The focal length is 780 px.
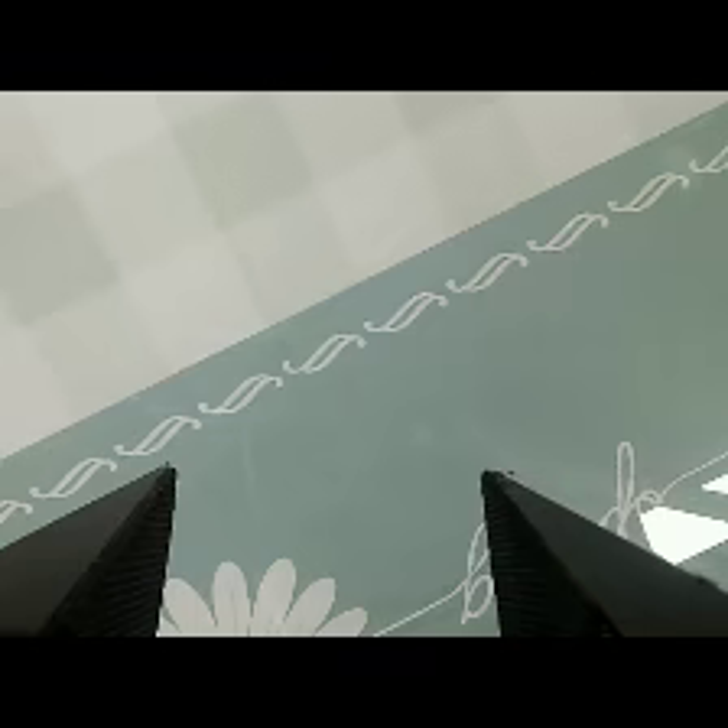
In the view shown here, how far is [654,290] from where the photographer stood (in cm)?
31.5

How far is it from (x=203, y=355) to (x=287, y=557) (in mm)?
87

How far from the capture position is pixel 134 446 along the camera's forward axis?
294 millimetres

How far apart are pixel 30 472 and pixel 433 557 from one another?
16.1 cm

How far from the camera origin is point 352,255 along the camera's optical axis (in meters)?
0.29

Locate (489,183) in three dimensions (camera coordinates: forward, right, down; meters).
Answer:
(0.298, 0.057, -0.074)

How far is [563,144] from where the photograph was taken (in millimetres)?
299

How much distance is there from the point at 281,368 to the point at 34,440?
9.5cm

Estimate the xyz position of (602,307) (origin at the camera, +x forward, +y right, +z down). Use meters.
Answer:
(0.313, 0.106, -0.028)

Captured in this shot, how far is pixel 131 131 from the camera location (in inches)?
10.82

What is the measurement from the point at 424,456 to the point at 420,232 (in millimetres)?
88

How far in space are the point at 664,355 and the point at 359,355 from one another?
5.01 inches

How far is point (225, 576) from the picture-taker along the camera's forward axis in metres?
0.31

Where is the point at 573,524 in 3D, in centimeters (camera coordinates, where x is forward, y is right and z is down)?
(10.0, 3.0, 1.9)

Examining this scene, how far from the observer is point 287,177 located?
286 millimetres

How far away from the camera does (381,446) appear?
309mm

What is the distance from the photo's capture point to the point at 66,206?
276 millimetres

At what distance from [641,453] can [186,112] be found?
0.23m
